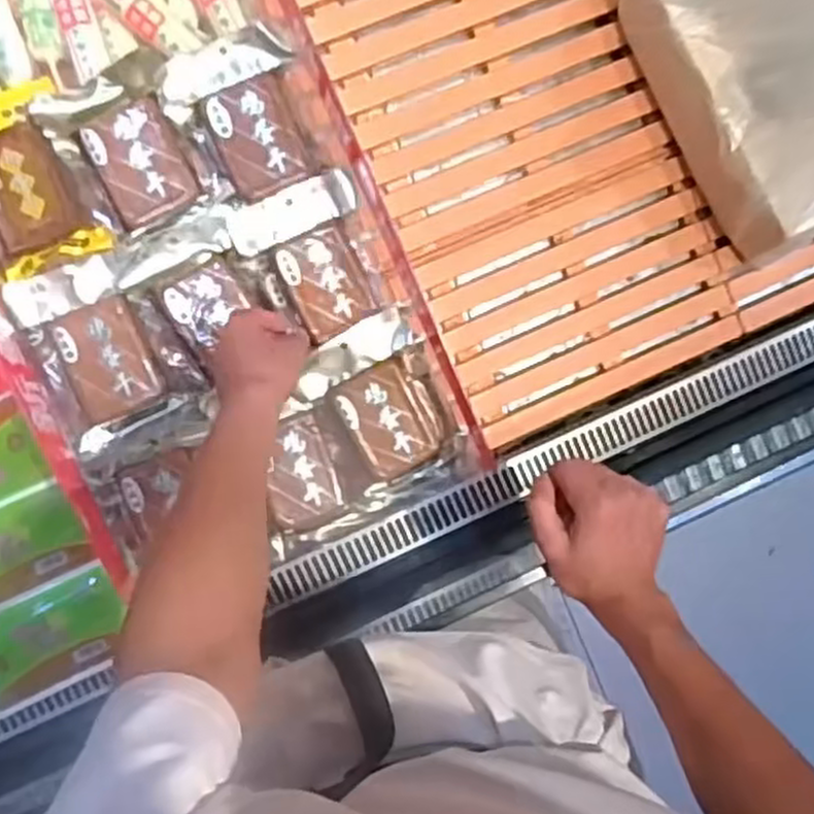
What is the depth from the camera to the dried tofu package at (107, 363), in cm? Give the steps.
Edge pixels: (42, 272), (141, 458)
Real span across the view ≈ 19.3 cm
Span in the image = √((141 - 42)² + (458 - 272)²) = 211 px
Focal length ≈ 800 px
Distance = focal length × real span / span in the image = 800 × 19.3 / 211 = 73.2 cm
